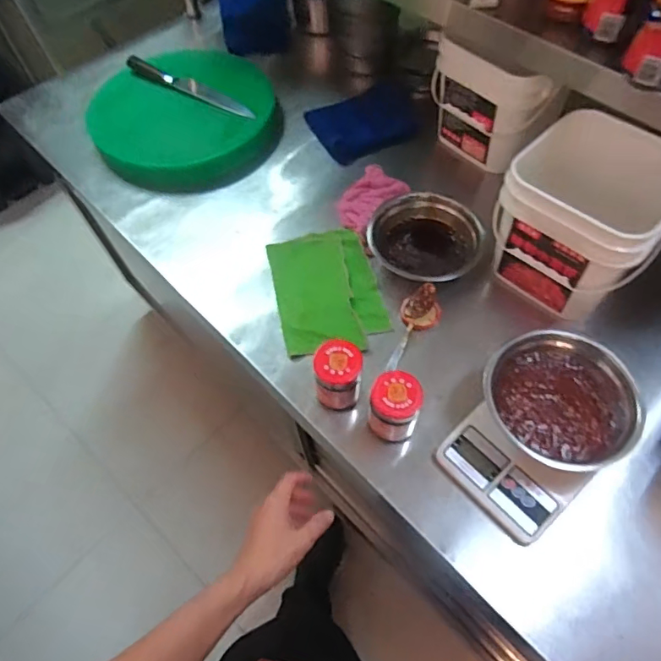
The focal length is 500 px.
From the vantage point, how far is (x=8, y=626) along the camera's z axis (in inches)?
49.79

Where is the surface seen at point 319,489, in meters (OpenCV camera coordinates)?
(-0.027, 0.377, 1.174)

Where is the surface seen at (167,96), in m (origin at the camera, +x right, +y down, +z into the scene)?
(-0.339, -0.487, 1.050)

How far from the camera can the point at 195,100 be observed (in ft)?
3.47

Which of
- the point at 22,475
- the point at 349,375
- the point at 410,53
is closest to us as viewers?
the point at 349,375

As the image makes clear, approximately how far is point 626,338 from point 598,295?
22.7 cm

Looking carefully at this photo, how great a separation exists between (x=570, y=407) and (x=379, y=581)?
89.8 centimetres

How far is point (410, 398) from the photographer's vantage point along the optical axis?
0.61m

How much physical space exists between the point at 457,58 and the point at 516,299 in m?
0.41

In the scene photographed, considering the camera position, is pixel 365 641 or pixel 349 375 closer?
pixel 349 375

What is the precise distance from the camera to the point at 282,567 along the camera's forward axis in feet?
1.60

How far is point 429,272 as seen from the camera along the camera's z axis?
2.604ft

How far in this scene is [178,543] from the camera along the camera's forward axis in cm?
141.9

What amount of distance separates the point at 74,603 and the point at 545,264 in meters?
1.43

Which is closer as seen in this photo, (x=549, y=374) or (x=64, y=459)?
(x=549, y=374)

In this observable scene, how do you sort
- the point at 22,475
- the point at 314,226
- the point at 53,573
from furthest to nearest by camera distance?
the point at 22,475 → the point at 53,573 → the point at 314,226

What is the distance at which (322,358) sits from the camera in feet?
2.10

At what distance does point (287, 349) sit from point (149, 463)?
0.97 metres

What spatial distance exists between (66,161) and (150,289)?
1.653 ft

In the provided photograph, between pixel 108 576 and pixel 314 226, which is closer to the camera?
pixel 314 226

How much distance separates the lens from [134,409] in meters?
1.54

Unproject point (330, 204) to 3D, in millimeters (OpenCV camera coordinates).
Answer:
(1, -235, 930)

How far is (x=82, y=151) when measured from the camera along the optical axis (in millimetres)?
1018
